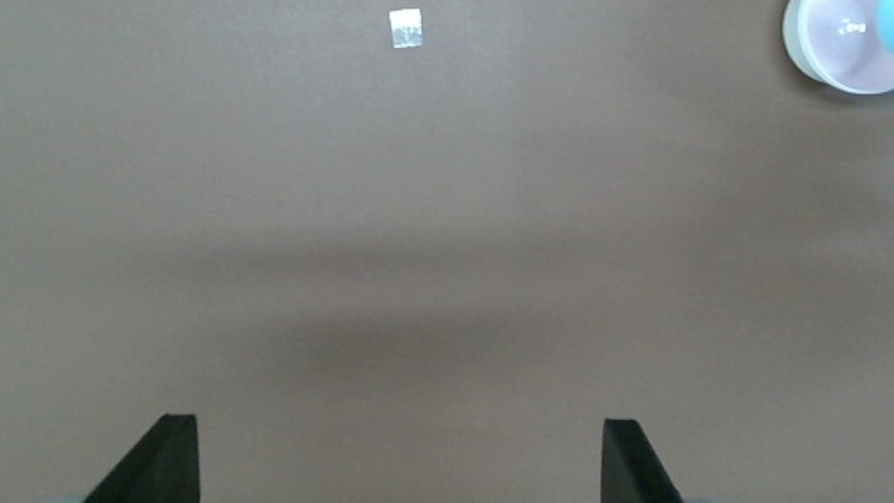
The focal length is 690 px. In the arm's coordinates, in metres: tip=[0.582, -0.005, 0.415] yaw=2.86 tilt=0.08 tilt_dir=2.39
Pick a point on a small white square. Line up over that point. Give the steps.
Small white square: at (408, 32)
Spot straight below the gripper: (400, 186)
Gap right in the picture: about 0.010 m
Gap up in the picture: about 0.127 m
Picture right, in the arm's axes = (cos(yaw), sin(yaw)) = (cos(2.86), sin(2.86)) = (-0.961, 0.278)
Picture up, in the arm's axes = (-sin(yaw), cos(yaw)) = (-0.278, -0.961)
Move = gap right * picture right + gap up * picture up = 0.010 * (-0.961, 0.278) + 0.127 * (-0.278, -0.961) = (-0.045, -0.119) m
Target = tip + move = (0.582, -0.005) + (-0.045, -0.119) = (0.537, -0.124) m
Length of the move = sqrt((-0.045)^2 + (-0.119)^2) = 0.127 m
Lined up before the move (within 0.02 m)? 0.127 >= 0.02, so no
